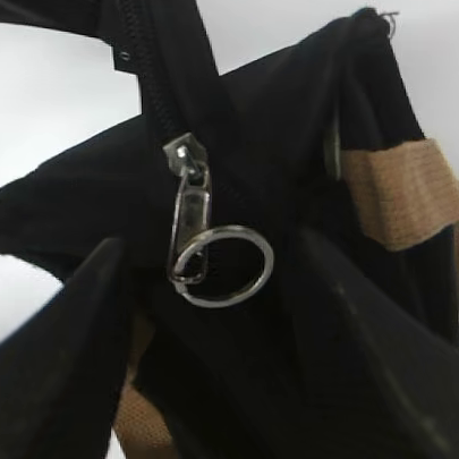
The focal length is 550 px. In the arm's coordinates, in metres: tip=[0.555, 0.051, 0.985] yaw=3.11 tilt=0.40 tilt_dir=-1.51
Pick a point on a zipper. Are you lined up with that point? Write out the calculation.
Zipper: at (196, 227)
Going straight down, the gripper lands at: (217, 261)
Offset right in the picture ≈ -0.005 m
Offset up in the picture ≈ 0.011 m
Picture right, in the arm's axes = (cos(yaw), sin(yaw)) = (cos(3.11), sin(3.11)) = (-1.000, 0.032)
Picture up, in the arm's axes = (-sin(yaw), cos(yaw)) = (-0.032, -1.000)
Move = offset right × picture right + offset up × picture up = -0.005 × (-1.000, 0.032) + 0.011 × (-0.032, -1.000) = (0.005, -0.011) m
Goal = tip + move = (0.555, 0.051) + (0.005, -0.011) = (0.560, 0.040) m
Length of the move = √(0.005² + (-0.011)²) = 0.012 m
Lined up (within 0.02 m)? 0.012 < 0.02, so yes
